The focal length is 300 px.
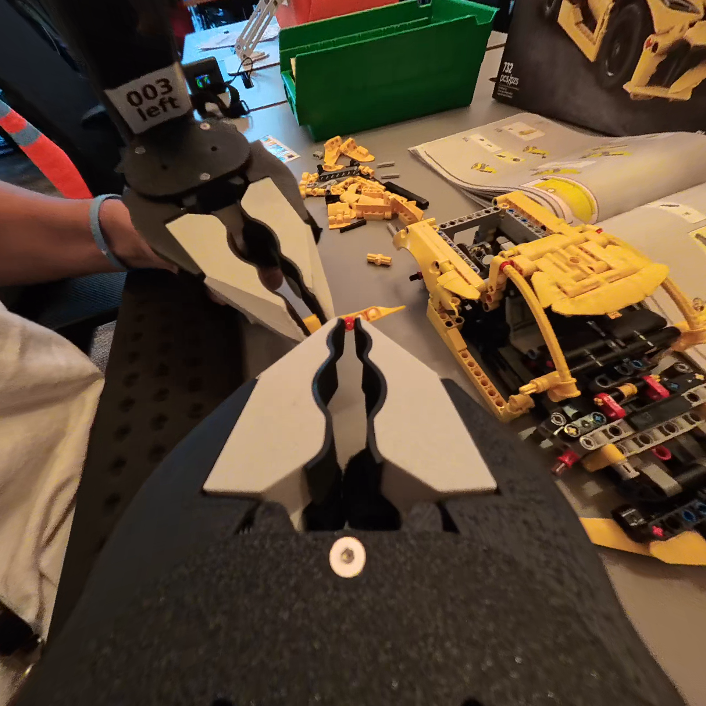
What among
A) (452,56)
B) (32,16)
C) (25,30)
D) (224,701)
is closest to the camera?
(224,701)

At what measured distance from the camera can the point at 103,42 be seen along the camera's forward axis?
0.127 metres

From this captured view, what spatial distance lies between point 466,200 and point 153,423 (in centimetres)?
36.3

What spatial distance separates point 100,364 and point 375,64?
0.500 m

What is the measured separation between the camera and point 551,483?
0.065 meters

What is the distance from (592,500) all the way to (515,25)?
59.3cm

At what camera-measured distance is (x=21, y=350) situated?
177 mm

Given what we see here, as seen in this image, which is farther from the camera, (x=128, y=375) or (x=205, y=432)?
(x=128, y=375)

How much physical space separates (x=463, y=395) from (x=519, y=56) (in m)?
0.577

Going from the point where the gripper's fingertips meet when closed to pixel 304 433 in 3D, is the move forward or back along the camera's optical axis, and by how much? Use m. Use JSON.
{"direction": "back", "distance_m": 0.075}

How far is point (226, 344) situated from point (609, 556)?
262 mm

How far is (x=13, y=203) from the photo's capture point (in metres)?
0.246

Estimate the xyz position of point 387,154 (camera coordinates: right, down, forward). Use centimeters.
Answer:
(4.8, -28.1, 41.8)

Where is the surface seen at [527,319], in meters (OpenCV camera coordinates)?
(0.117, -0.023, 0.199)

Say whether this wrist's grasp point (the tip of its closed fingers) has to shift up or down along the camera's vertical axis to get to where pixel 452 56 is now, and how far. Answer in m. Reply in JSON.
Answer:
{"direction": "up", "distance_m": 0.405}

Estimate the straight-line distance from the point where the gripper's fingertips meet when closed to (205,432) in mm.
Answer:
91

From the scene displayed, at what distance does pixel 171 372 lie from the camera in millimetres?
214

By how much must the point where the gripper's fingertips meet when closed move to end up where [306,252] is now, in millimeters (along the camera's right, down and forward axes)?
(-24, -39, 8)

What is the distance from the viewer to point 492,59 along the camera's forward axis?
23.44 inches

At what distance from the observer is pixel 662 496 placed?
0.134 metres

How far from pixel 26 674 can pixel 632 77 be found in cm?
67.3

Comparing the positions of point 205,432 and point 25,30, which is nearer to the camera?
point 205,432

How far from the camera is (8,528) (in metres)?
0.151

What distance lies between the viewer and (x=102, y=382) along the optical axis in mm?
215

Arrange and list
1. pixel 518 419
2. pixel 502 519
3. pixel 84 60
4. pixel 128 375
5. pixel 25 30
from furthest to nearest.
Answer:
pixel 25 30 → pixel 128 375 → pixel 518 419 → pixel 84 60 → pixel 502 519

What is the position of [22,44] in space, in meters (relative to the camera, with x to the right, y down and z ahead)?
(-0.852, -0.795, 0.763)

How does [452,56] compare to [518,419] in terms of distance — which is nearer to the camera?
[518,419]
